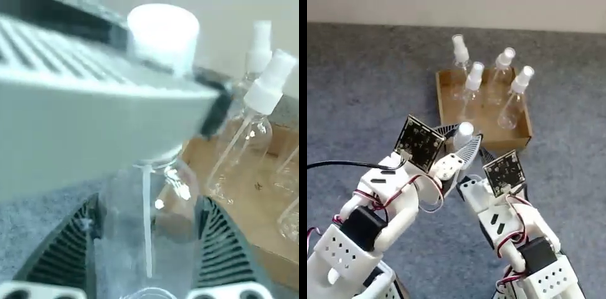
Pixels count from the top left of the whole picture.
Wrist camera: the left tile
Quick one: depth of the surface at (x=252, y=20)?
39.5 centimetres
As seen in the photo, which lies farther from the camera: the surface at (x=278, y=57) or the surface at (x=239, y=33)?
the surface at (x=239, y=33)
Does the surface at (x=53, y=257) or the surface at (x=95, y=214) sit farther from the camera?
the surface at (x=95, y=214)
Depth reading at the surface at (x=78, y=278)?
8.3 centimetres
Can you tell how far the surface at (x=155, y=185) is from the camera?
10.3 centimetres
